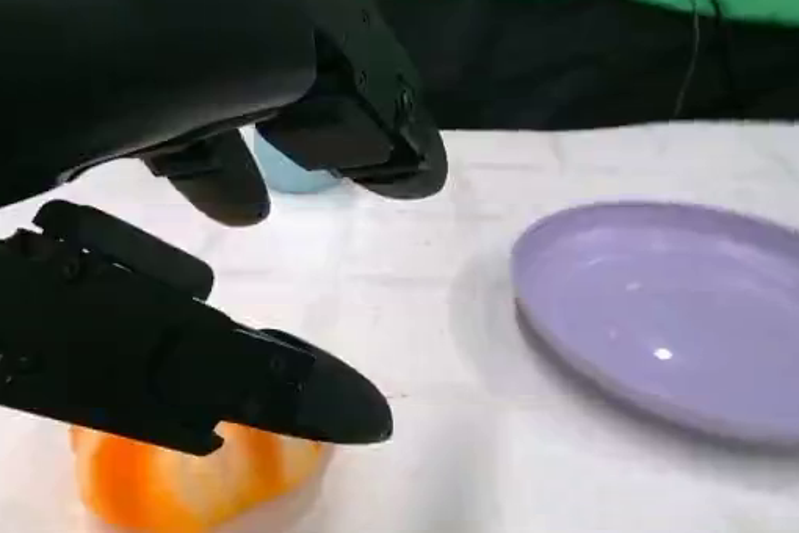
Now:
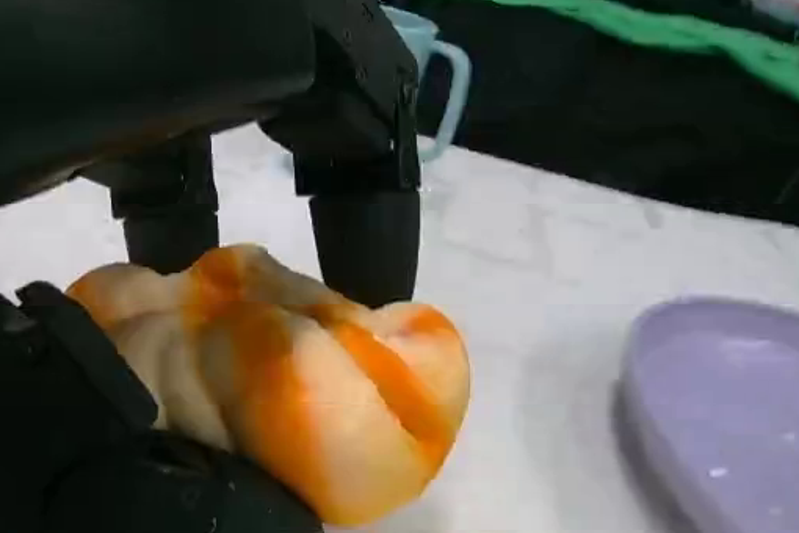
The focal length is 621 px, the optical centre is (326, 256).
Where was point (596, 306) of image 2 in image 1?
[508, 232]
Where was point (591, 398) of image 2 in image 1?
[501, 298]
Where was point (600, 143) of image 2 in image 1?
[522, 86]
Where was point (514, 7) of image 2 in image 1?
out of view
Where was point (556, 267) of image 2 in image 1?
[479, 210]
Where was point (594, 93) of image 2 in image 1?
[506, 46]
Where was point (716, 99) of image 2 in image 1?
[607, 26]
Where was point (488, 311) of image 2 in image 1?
[428, 256]
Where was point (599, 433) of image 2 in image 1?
[506, 318]
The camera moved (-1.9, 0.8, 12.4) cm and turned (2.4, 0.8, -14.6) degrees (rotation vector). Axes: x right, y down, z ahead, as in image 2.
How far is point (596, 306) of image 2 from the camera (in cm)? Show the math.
In image 1: (508, 232)
Lens distortion: small
With the camera's turn undone = (508, 232) rotated by (-2.4, -0.8, 14.6) degrees = (496, 303)
Disparity in x = 496 - 596 = -100 px
Pixels from centre = 496 - 326 = 170 px
Depth = (focal length × move right - pixels from centre × move ahead) / disparity = (621 × (-1.9) - 170 × 12.4) / (-100) = (-1179.9 - 2108) / (-100) = -3287.9 / (-100) = 32.9 cm
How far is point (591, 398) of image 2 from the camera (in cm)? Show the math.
In image 1: (501, 298)
Lens distortion: small
With the camera's turn undone = (501, 298) rotated by (-2.4, -0.8, 14.6) degrees = (473, 366)
Disparity in x = 473 - 591 = -118 px
Pixels from centre = 473 - 326 = 147 px
Depth = (focal length × move right - pixels from centre × move ahead) / disparity = (621 × (-1.9) - 147 × 12.4) / (-118) = (-1179.9 - 1822.8) / (-118) = -3002.7 / (-118) = 25.4 cm
